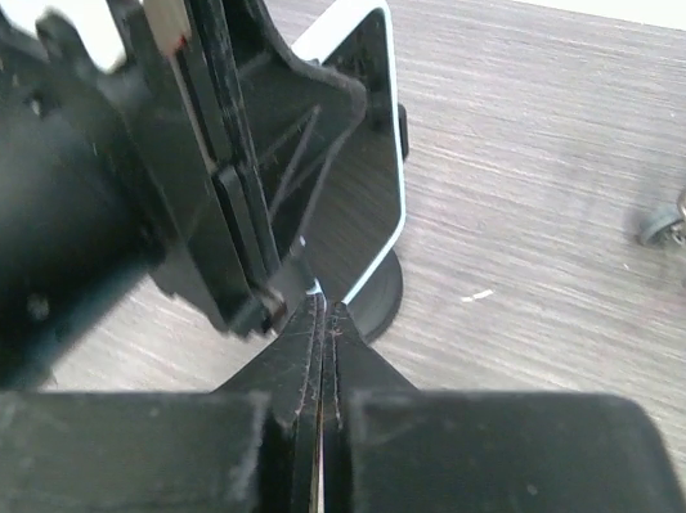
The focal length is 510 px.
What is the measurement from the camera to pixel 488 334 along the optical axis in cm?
36.9

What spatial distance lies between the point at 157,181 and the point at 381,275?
11.97 inches

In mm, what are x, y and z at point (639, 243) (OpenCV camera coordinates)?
(226, -10, 387)

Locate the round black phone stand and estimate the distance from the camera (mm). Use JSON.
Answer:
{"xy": [375, 297], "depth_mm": 376}

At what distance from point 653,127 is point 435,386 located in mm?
294

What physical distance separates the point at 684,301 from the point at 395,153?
0.268m

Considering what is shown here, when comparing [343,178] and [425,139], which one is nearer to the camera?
[343,178]

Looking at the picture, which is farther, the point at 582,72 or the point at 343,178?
the point at 582,72

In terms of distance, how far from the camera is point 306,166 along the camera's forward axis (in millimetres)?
160

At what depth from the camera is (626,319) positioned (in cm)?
36.3

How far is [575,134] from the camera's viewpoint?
43.8cm

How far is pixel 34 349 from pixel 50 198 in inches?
1.03

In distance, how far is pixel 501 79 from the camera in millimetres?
475

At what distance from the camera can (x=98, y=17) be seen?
6.5cm

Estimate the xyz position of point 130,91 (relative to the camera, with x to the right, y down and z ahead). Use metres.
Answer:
(-0.031, -0.024, 0.072)

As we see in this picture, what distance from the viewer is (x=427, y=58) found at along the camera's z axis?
1.631ft

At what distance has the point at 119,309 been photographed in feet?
1.354

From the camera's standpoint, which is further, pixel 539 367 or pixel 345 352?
pixel 539 367
